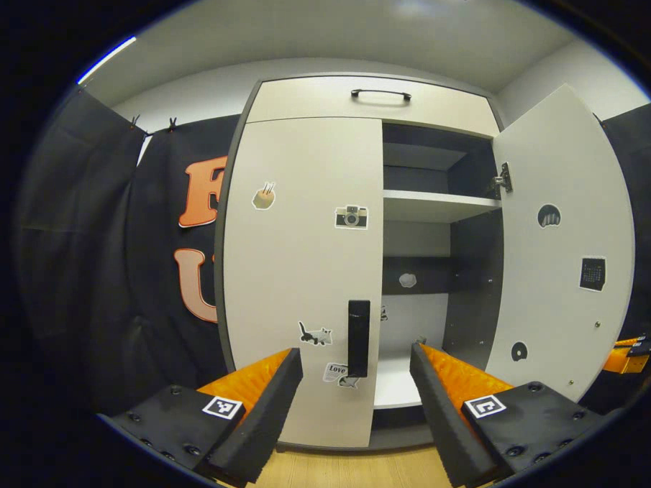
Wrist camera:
Operator: Who is nearer to the camera, point (363, 341) or the shoe cabinet at (369, 98)? Answer in a sentence.
Robot: Point (363, 341) is closer to the camera.
Operator: dist the shoe cabinet at (369, 98) to point (418, 292)? Answer in a sentence.
Robot: I get 22.9 inches.
Operator: Determine whether point (418, 292) is positioned farther from the camera than point (442, 377). (Y/N)
Robot: Y
Operator: I want the depth gap: how far behind point (452, 366) is point (175, 343)? Answer in a sentence.
Robot: Depth difference is 27.2 inches.
Operator: Are the camera and point (370, 387) less than 7 inches apart? (Y/N)
Robot: N
Operator: How far do you reckon point (175, 343) is from point (363, 341)? Tell me briefly.
Robot: About 38.3 inches apart.
Operator: Checking: how far is point (442, 83) from my camera right now? Answer in a sentence.
Robot: It's 14.0 inches away.
